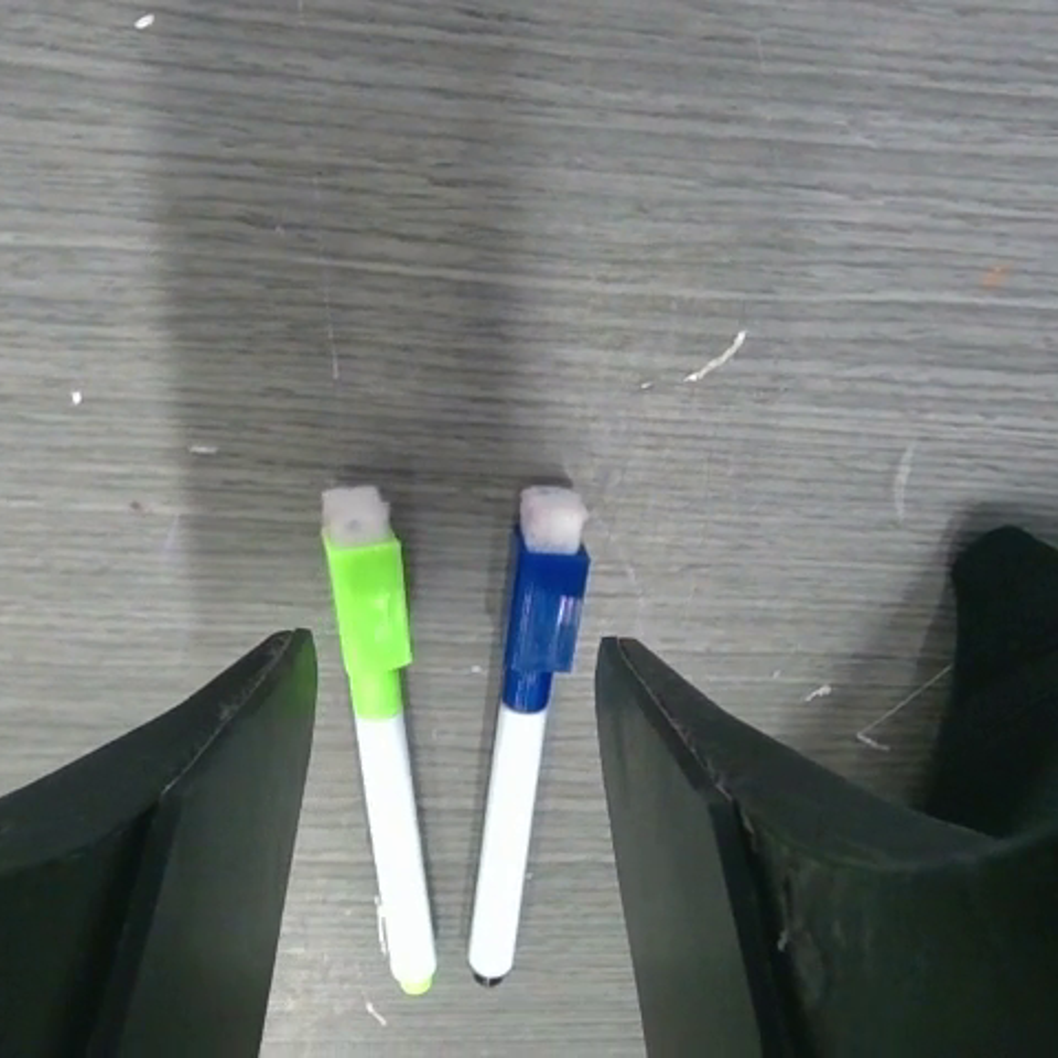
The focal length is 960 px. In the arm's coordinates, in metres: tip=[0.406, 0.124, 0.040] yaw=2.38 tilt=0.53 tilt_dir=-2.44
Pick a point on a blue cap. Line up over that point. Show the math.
Blue cap: at (547, 574)
Going straight down, the gripper lands at: (442, 591)
Offset right in the picture ≈ 0.017 m
Offset up in the picture ≈ 0.008 m
Picture right, in the arm's axes = (cos(yaw), sin(yaw)) = (cos(2.38), sin(2.38)) = (-0.724, 0.690)
Picture up, in the arm's axes = (-sin(yaw), cos(yaw)) = (-0.690, -0.724)
Move = offset right · picture right + offset up · picture up = 0.017 · (-0.724, 0.690) + 0.008 · (-0.690, -0.724) = (-0.018, 0.006) m
New position = tip + move = (0.406, 0.124) + (-0.018, 0.006) = (0.388, 0.130) m
Distance to move = √((-0.018)² + 0.006²) = 0.019 m
Lined up before the move (within 0.02 m)? 0.019 < 0.02, so yes
